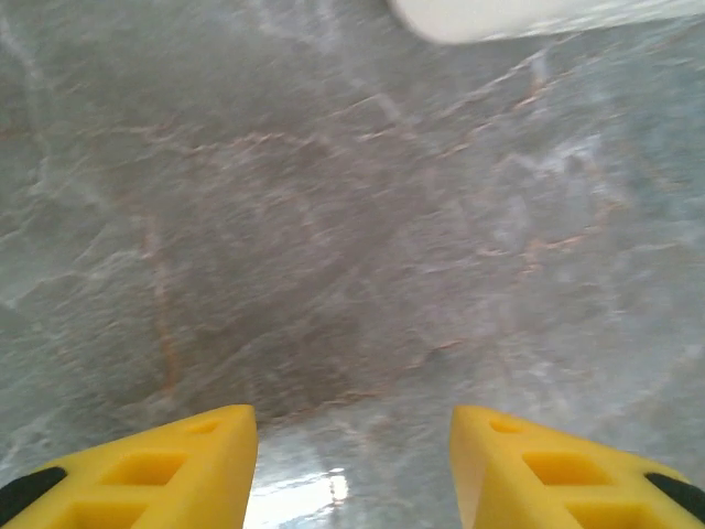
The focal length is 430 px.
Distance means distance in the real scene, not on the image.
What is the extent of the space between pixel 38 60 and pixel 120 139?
0.071ft

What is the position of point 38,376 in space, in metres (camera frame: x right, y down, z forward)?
(-0.067, 0.024, 0.093)

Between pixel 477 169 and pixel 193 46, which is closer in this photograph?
pixel 193 46

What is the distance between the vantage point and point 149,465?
73 millimetres

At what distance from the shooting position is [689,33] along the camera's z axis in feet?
0.503

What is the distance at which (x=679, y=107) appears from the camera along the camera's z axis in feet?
0.503

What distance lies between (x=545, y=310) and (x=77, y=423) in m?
0.132

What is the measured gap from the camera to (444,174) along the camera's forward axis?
4.86 inches

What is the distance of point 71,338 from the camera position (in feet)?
0.311

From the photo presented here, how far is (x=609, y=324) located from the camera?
147mm

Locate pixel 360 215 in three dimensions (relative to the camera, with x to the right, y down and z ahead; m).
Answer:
(0.004, -0.013, 0.116)

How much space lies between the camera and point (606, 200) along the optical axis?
14.4 cm

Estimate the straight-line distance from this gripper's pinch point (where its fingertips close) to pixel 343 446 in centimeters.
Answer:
2.7

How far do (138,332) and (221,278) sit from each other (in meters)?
0.022

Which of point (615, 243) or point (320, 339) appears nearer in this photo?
point (320, 339)

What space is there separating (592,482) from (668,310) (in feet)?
0.392

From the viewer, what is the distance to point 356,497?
4.66 inches

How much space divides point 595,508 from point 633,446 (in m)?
0.120

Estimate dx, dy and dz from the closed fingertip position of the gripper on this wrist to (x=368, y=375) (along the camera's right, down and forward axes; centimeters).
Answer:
(0.5, -0.5, 2.5)

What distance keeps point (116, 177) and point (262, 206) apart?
3.3 centimetres

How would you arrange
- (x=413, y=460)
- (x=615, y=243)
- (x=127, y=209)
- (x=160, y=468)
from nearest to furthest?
(x=160, y=468)
(x=127, y=209)
(x=413, y=460)
(x=615, y=243)

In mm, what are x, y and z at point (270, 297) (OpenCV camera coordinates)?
(-19, 8, 109)

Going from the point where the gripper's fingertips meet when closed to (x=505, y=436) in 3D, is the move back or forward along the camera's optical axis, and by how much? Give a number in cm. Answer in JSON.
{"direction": "back", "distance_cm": 1.8}

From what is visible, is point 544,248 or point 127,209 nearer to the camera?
point 127,209

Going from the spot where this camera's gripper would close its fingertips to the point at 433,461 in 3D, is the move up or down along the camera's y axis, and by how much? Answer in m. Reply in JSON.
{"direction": "down", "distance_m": 0.022}

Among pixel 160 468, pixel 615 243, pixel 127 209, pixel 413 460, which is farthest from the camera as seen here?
pixel 615 243

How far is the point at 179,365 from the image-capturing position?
0.102 meters
